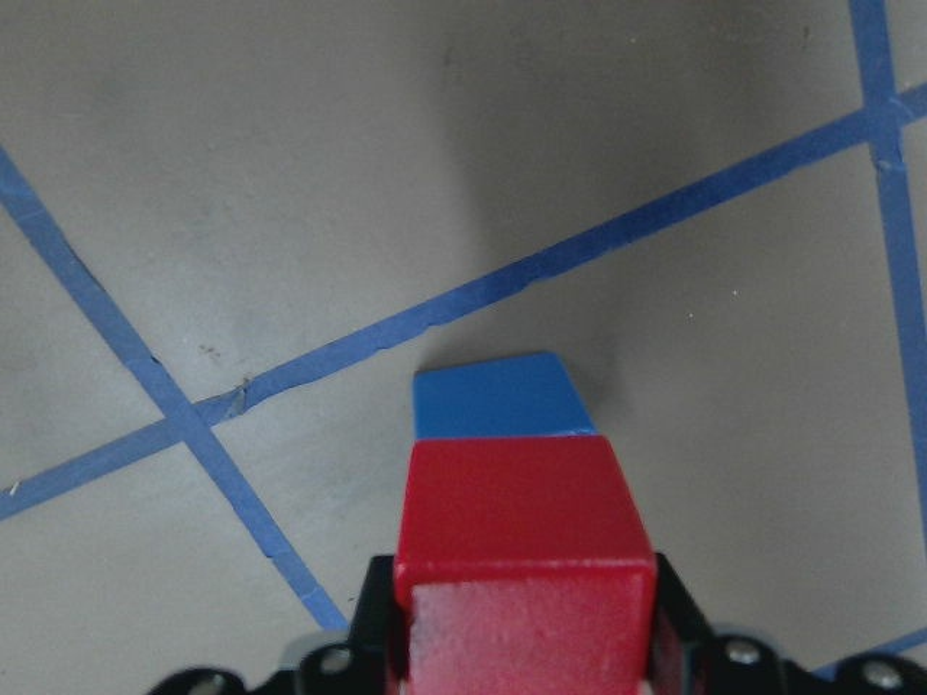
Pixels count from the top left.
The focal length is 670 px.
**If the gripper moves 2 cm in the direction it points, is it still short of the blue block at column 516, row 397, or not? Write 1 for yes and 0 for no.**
1

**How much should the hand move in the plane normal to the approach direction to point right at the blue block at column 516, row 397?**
right 0.3 cm / up 3.8 cm

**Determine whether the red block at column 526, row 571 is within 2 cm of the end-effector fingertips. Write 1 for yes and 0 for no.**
0

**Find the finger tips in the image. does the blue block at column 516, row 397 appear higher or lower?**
higher

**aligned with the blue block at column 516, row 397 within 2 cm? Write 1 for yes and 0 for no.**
0

